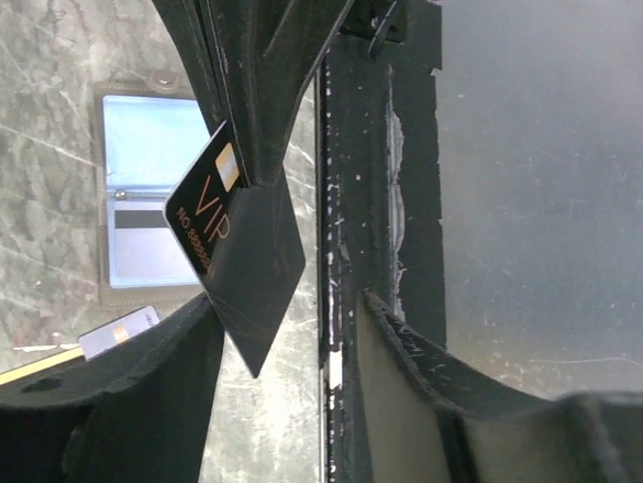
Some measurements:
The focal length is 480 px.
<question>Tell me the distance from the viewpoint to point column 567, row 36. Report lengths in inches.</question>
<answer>21.6in.</answer>
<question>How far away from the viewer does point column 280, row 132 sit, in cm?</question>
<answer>Roughly 13.1cm.</answer>
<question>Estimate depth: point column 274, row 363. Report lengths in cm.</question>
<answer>Its depth is about 37.6cm.</answer>
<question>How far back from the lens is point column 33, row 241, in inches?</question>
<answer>12.3in from the camera.</answer>
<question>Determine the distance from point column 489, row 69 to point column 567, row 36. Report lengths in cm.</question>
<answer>approx 13.6cm</answer>
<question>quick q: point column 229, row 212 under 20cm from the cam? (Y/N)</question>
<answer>Y</answer>
